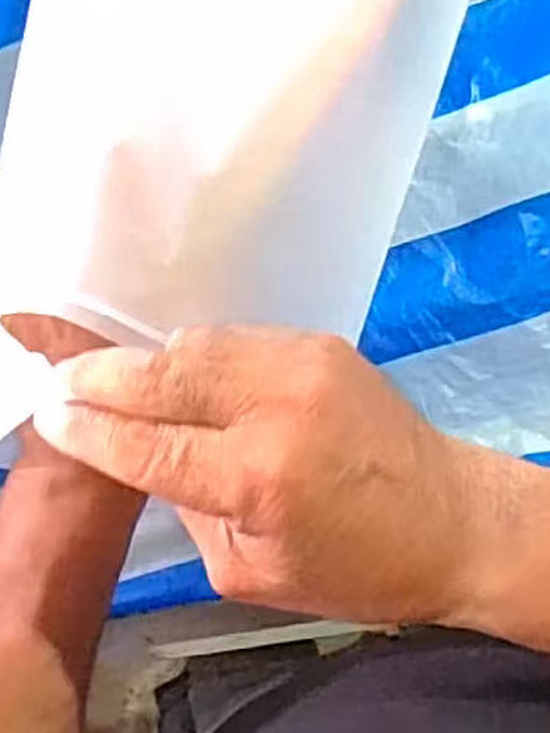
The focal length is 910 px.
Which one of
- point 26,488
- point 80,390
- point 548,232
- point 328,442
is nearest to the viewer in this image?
point 328,442

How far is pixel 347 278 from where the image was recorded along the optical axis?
0.396 metres

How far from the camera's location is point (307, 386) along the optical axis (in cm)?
27.5

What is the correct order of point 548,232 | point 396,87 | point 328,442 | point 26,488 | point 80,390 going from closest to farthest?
point 328,442 < point 80,390 < point 26,488 < point 396,87 < point 548,232

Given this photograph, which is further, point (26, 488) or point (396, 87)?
point (396, 87)

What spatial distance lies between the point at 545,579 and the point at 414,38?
257 millimetres

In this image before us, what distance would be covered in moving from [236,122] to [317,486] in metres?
0.179

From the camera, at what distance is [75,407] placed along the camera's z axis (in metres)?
0.300

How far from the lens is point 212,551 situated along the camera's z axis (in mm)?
302

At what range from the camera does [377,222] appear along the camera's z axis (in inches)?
16.00

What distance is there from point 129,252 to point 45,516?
11.0cm

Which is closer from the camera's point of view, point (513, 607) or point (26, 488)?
point (513, 607)

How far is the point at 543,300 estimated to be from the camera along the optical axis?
48.1 cm

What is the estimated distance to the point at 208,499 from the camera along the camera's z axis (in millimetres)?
272

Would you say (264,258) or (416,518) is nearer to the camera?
(416,518)

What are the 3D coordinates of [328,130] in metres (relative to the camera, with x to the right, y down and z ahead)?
(0.024, -0.104, 0.396)

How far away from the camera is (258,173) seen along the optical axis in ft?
1.238

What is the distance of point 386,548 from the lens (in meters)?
0.281

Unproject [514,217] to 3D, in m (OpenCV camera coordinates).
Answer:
(0.125, -0.078, 0.478)

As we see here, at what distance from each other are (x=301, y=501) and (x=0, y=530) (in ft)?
0.514

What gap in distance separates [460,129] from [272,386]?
10.62 inches

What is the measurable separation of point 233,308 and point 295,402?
0.321 feet

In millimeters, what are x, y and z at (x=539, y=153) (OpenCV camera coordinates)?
(139, -112, 479)
